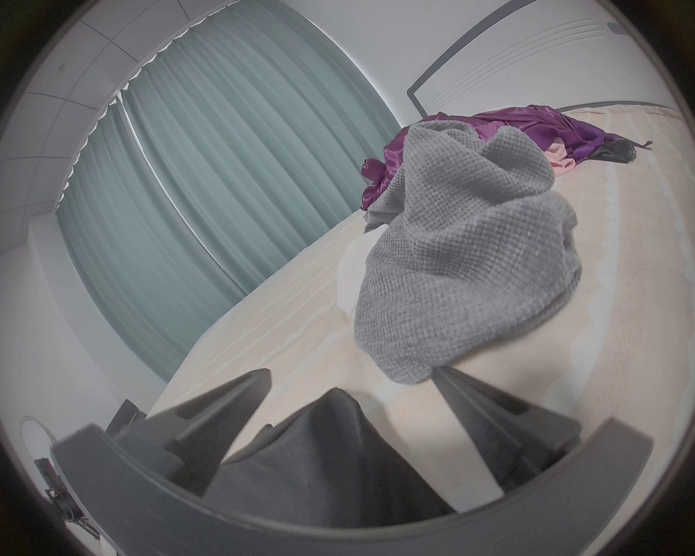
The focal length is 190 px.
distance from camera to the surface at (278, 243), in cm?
124.0cm

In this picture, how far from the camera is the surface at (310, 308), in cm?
28.0cm

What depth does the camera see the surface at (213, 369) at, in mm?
337mm

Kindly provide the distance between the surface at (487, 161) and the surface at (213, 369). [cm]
53.3cm

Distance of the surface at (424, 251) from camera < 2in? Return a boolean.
false

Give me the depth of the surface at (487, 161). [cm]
7.9cm

